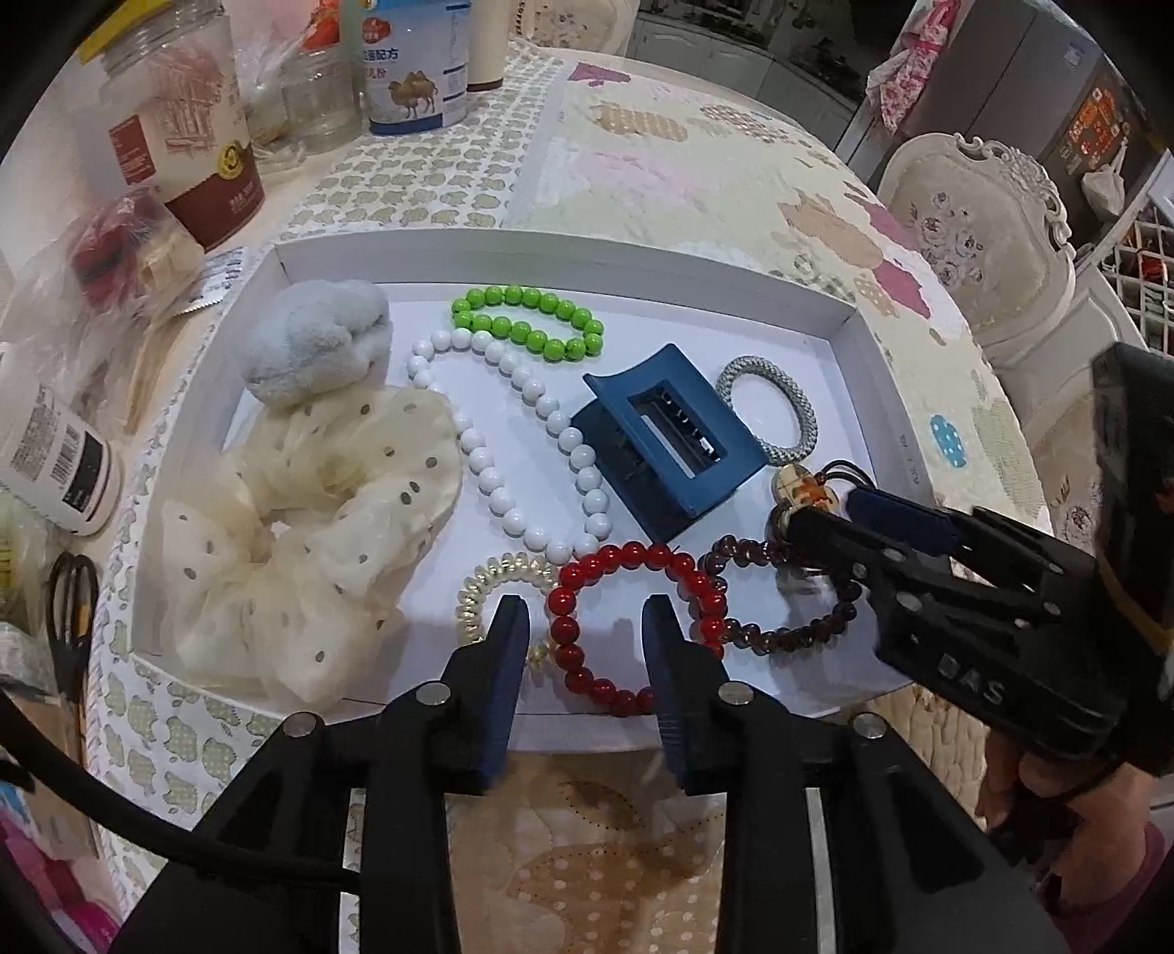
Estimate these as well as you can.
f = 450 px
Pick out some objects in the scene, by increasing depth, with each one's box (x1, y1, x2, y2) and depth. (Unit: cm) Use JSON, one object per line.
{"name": "cream polka dot scrunchie", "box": [162, 385, 462, 711], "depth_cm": 11.5}
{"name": "light blue fluffy scrunchie", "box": [244, 280, 391, 408], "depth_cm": 11.8}
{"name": "red bead bracelet", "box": [547, 542, 727, 718], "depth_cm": 16.2}
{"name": "white bead bracelet", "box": [406, 327, 612, 566], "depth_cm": 16.9}
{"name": "dark brown bead bracelet", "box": [698, 535, 862, 655], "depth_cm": 17.5}
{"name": "green bead bracelet", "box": [451, 285, 604, 363], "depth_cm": 19.5}
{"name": "gray braided hair tie", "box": [715, 356, 818, 467], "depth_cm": 21.6}
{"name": "white shallow box", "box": [131, 230, 932, 751], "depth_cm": 22.7}

